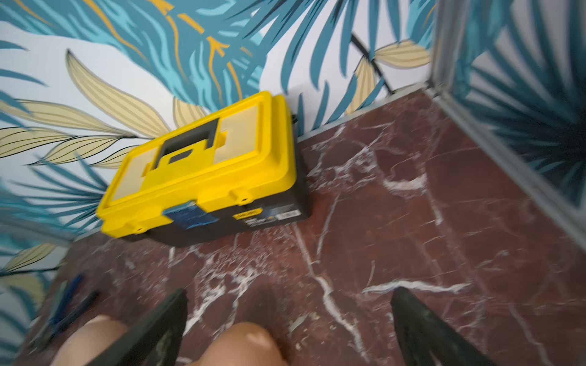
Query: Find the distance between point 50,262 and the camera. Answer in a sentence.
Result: Relative to the camera, point 50,262 sits at a depth of 67.2 cm.
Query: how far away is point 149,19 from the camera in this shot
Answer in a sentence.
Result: Point 149,19 appears at a camera distance of 33.6 cm.
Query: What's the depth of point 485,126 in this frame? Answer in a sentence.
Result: The z-distance from the camera to point 485,126 is 39.5 cm.
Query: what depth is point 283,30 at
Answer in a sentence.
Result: Point 283,30 sits 37.4 cm from the camera.
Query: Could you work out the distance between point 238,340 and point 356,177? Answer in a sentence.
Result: The distance from point 238,340 to point 356,177 is 30.5 cm.
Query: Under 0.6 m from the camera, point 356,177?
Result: yep
